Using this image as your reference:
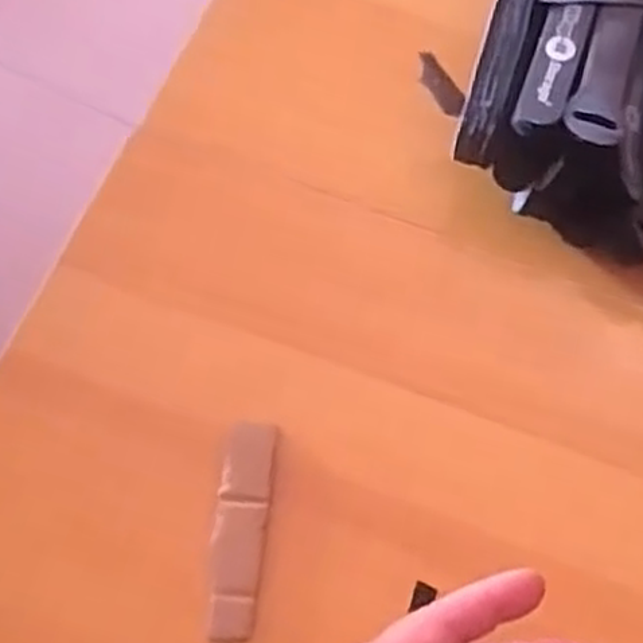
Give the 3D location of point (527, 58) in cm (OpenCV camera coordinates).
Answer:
(9.2, -11.7, 41.4)

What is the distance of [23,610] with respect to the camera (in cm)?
47.4

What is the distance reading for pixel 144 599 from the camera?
1.699 feet

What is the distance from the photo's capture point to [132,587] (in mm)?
512

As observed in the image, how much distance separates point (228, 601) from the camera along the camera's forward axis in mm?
388

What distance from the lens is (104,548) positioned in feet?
1.614

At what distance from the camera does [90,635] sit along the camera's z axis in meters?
0.506

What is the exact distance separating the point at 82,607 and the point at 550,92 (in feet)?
1.113

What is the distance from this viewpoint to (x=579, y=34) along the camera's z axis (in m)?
0.414

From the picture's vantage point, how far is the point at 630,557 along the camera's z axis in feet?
1.741

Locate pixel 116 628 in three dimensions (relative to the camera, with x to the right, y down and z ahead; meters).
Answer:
(-0.105, 0.159, 0.513)

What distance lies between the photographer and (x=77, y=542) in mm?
480

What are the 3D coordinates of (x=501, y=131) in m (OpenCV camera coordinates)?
(0.079, -0.084, 0.412)
